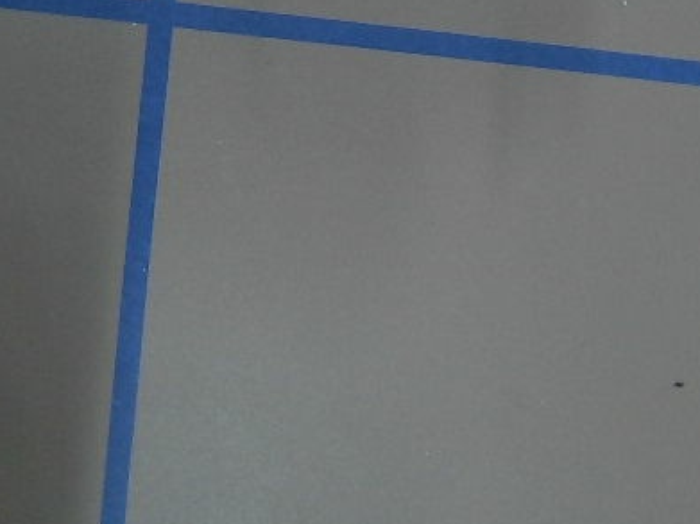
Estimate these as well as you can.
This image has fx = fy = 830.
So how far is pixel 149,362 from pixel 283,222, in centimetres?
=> 7.9 cm.
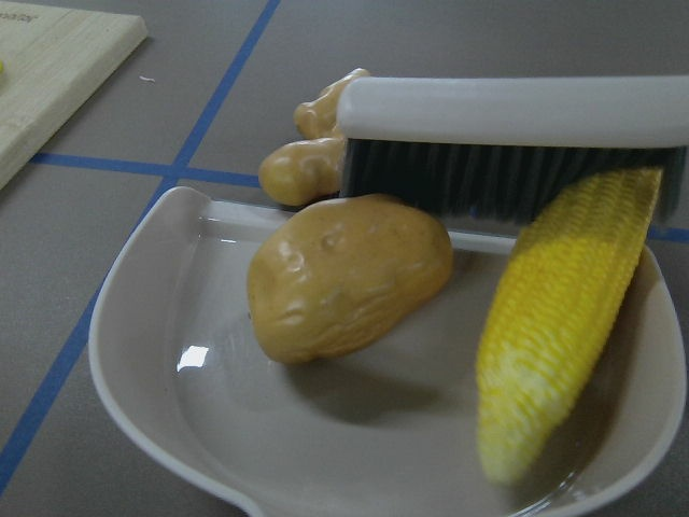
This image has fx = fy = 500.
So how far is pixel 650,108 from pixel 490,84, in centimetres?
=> 5.3 cm.
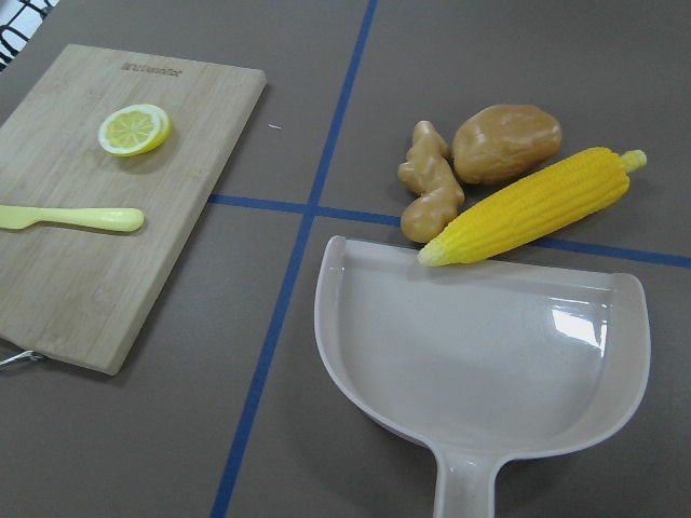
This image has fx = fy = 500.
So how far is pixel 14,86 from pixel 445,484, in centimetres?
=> 59.6 cm.
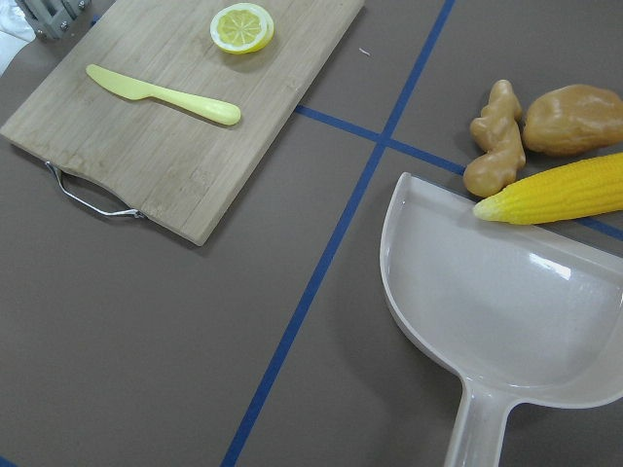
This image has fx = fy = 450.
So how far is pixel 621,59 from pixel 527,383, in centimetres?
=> 36.1 cm.
